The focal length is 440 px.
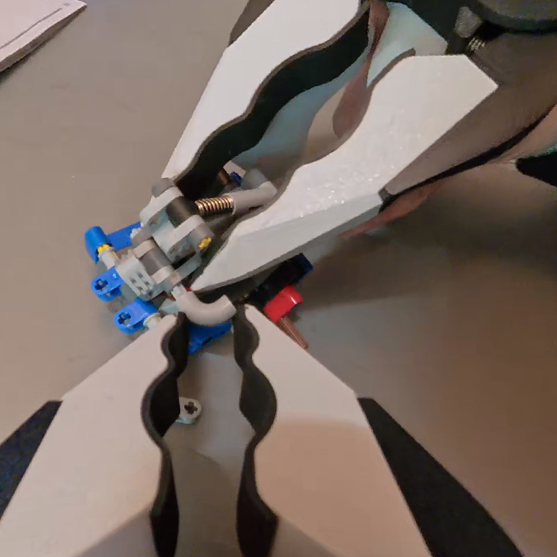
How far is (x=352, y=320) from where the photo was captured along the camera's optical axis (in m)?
0.206

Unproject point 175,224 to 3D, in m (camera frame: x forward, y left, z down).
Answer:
(0.140, 0.034, -0.016)

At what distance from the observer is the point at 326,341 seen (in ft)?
0.640

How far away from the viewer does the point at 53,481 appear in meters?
0.065

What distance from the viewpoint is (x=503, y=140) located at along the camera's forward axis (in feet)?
0.455

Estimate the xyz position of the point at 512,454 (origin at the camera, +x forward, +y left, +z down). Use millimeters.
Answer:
(193, -98, 78)

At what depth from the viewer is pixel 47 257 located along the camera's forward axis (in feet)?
0.566

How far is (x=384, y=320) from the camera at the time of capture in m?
0.212

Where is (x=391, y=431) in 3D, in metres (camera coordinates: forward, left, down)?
(0.088, -0.022, 0.032)

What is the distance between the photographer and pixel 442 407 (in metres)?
0.195

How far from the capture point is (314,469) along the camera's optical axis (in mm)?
76

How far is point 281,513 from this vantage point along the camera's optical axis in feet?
0.215
